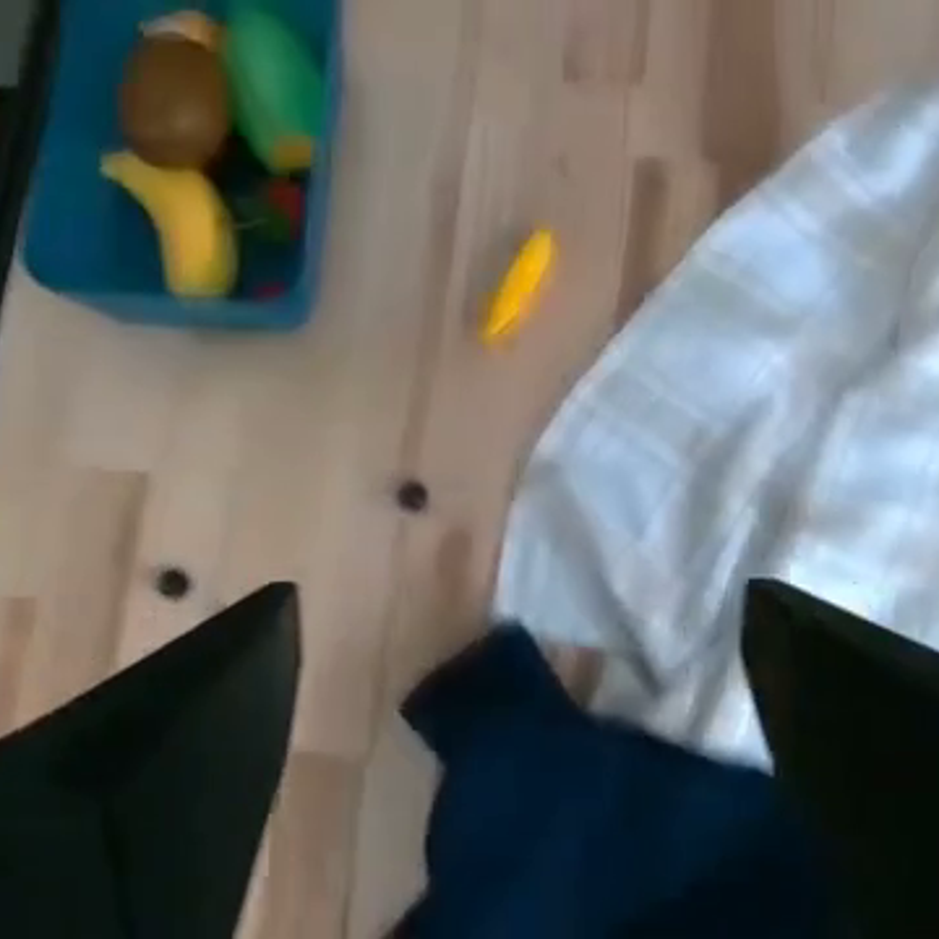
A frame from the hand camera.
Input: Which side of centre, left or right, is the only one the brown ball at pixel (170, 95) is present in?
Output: Left.
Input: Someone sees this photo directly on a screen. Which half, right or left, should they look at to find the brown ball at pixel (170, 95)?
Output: Left.
